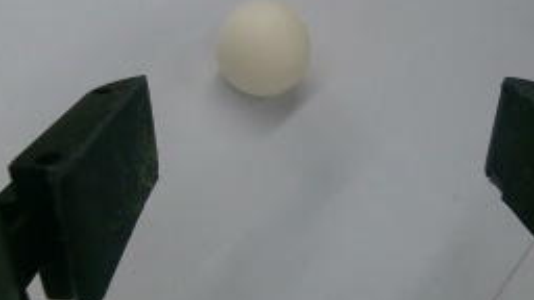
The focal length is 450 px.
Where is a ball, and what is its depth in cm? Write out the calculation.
Pixel: (263, 46)
Edges: (263, 1), (263, 96)
Size in pixels = 96 - 1 = 95 px
True size ≈ 3.8 cm
Distance from the camera = focal length * true size / size in pixels = 450 * 3.8 / 95 = 18.0 cm
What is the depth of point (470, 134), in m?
0.21
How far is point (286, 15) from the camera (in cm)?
18.0
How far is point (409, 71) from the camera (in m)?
0.22
